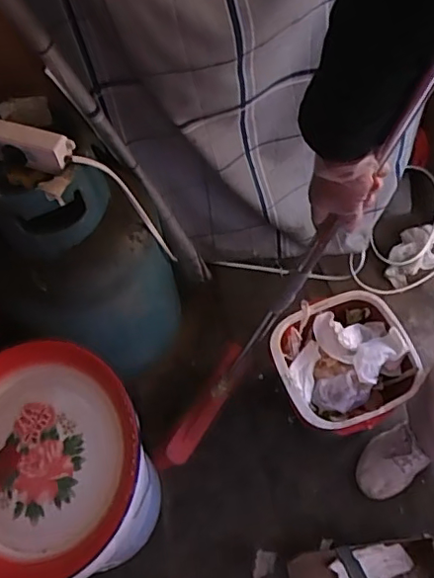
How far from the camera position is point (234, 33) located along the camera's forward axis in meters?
0.743

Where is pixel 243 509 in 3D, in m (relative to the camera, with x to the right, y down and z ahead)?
(0.054, 0.446, 1.127)

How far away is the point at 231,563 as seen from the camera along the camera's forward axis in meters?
1.089

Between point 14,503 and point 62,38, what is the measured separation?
672mm

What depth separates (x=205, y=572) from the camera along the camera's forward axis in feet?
3.545

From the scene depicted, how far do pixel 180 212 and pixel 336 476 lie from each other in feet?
2.081

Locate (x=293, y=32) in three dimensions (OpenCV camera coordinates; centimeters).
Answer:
(11.1, -37.6, 79.5)

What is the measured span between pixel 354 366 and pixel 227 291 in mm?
434

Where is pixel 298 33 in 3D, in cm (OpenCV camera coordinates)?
(12.0, -37.8, 80.3)

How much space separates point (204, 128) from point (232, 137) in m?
0.062

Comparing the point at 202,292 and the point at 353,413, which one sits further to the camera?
the point at 202,292

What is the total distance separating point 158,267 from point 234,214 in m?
0.310

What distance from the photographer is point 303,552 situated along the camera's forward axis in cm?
108.4

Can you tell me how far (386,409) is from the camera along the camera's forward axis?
37.19 inches

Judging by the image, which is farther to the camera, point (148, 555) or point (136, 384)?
point (136, 384)

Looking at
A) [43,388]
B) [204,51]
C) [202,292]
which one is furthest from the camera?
[202,292]

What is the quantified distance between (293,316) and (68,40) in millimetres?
592

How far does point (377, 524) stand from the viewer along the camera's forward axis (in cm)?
111.1

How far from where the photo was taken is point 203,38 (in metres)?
0.739

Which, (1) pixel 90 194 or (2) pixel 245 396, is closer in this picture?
(1) pixel 90 194

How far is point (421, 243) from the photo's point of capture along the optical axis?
127.5 centimetres

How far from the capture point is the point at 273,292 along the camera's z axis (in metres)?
1.357

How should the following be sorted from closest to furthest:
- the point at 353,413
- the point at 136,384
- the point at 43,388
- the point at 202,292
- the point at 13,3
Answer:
the point at 13,3
the point at 43,388
the point at 353,413
the point at 136,384
the point at 202,292
